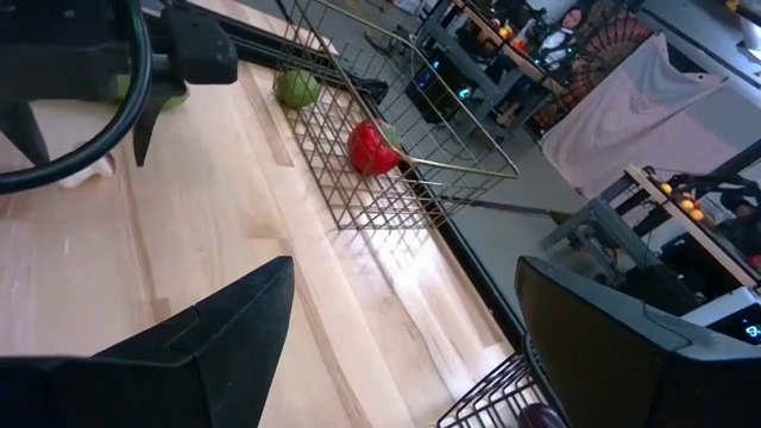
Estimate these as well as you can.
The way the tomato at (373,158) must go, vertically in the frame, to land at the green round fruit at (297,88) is up.
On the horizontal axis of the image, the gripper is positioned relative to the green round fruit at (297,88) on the right.
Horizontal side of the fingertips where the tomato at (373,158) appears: left
